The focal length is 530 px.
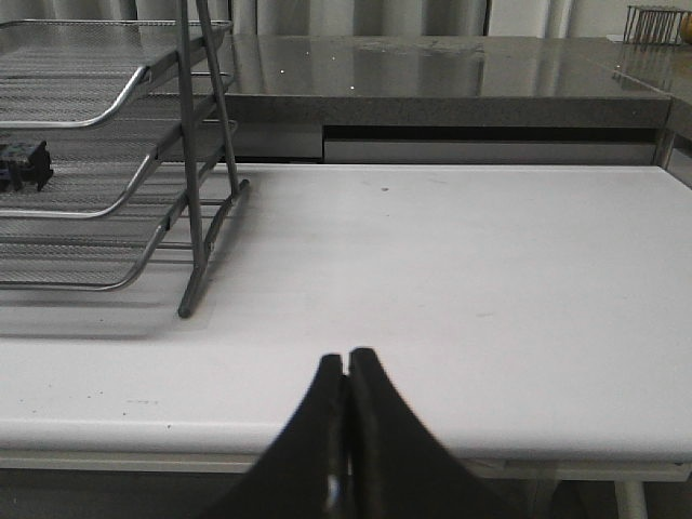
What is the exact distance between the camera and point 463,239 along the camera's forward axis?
1.828ft

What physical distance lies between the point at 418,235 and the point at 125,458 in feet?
1.14

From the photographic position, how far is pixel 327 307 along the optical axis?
448mm

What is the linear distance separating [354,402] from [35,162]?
39.8 cm

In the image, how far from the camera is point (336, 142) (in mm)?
738

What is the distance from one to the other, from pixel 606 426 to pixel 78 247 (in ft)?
1.49

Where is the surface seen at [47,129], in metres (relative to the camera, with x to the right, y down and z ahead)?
(-0.195, -0.077, 0.344)

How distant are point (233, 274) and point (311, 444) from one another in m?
0.43

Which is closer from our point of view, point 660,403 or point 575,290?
point 660,403

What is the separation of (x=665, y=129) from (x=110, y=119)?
0.66m

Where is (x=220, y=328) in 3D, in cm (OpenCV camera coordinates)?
(-10.4, 6.4, 42.3)

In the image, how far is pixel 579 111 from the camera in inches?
27.07

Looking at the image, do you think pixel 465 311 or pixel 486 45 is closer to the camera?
pixel 465 311

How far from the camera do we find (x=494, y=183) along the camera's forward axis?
0.69 metres

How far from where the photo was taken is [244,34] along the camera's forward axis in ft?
3.72

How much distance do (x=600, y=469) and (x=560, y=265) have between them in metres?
0.22

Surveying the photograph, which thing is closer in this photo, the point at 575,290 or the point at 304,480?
the point at 304,480

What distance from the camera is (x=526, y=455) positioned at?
32.7cm

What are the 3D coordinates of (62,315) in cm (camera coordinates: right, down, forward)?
(-23.3, 5.4, 43.3)

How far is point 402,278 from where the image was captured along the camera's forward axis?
0.49 m

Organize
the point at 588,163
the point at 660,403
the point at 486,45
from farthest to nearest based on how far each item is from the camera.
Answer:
the point at 486,45 → the point at 588,163 → the point at 660,403

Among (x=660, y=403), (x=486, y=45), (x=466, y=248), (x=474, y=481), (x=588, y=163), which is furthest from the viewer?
(x=486, y=45)

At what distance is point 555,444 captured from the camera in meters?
0.33
